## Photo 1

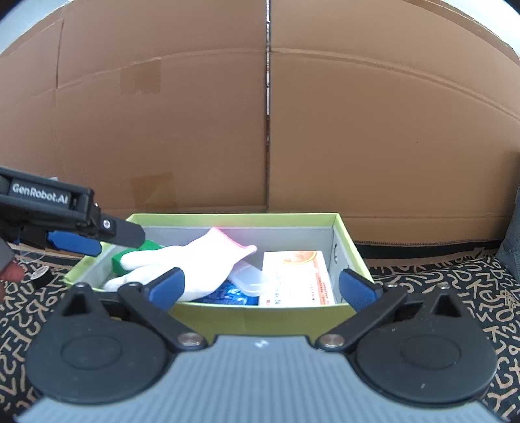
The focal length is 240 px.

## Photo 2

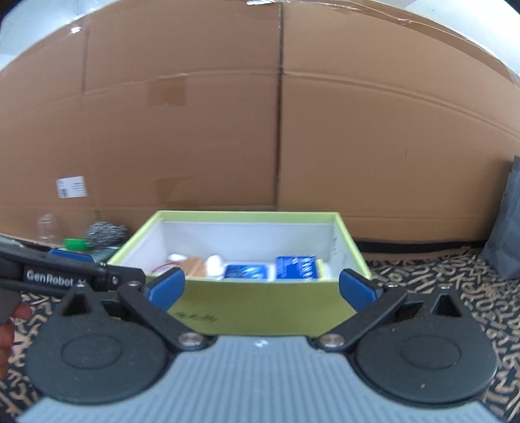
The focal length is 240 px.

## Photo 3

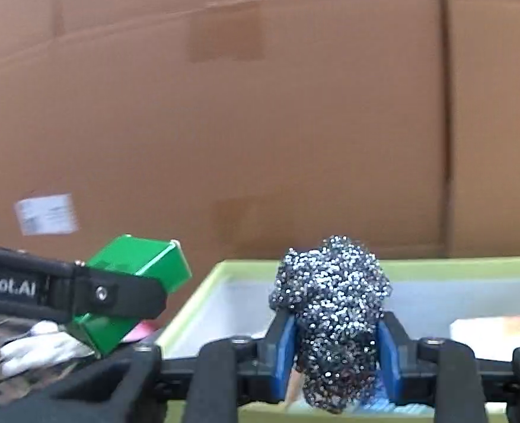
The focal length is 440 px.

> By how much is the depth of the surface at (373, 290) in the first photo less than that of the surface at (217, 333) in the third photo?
0.254 m
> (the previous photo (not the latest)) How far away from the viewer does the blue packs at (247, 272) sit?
approx. 0.278 m
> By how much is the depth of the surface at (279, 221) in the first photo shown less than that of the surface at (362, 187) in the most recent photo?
0.048 m
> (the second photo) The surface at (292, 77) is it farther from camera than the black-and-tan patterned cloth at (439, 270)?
no
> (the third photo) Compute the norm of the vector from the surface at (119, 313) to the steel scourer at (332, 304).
approx. 0.074 m
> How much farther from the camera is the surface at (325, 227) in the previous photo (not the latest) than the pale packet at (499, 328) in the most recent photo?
0.082 m
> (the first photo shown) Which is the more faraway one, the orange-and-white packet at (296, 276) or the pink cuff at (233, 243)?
the pink cuff
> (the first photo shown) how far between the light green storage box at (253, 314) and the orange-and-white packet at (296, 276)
approx. 0.082 m
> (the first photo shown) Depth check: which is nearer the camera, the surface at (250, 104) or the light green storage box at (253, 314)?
the light green storage box at (253, 314)
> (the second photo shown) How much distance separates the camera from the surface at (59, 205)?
approx. 0.372 m
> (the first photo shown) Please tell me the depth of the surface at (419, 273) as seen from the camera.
approx. 0.306 m
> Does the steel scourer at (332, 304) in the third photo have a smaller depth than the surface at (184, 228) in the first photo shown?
yes
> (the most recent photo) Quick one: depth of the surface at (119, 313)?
approx. 0.145 m
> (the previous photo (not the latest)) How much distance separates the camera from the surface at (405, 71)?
approx. 0.277 m
